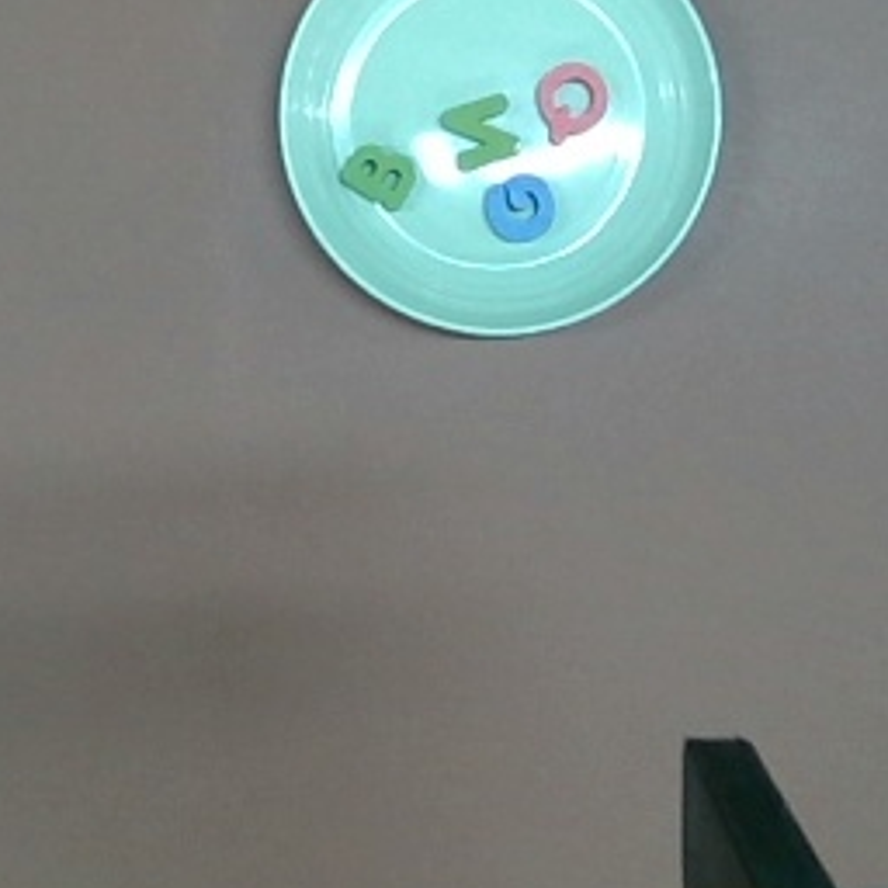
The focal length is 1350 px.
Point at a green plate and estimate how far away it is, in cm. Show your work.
Location: (501, 95)
Endpoints: (279, 116), (719, 116)
Apparent span = 719 - 279 = 440 px
Real span ≈ 19.8 cm
Distance from the camera = focal length · real span / apparent span = 1350 · 19.8 / 440 = 60.8 cm
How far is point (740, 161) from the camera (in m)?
0.62
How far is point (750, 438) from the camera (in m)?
0.62
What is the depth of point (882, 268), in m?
0.62
